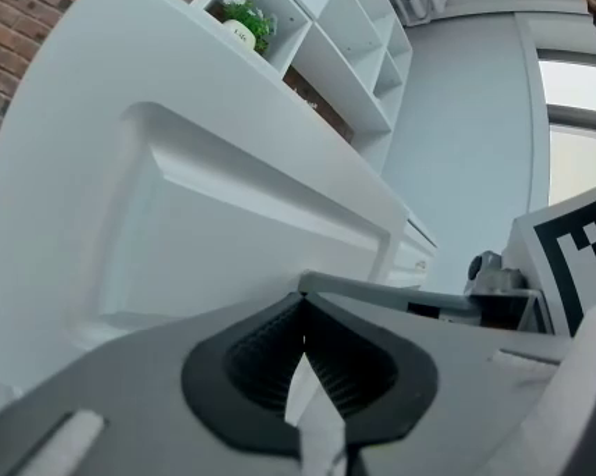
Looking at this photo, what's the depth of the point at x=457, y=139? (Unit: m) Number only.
0.980
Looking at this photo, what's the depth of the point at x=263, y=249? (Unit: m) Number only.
0.148
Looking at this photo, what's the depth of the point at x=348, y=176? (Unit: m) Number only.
0.173
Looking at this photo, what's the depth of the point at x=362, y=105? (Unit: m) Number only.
0.833
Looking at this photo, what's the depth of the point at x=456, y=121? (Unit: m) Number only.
0.987
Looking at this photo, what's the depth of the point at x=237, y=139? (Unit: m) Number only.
0.112
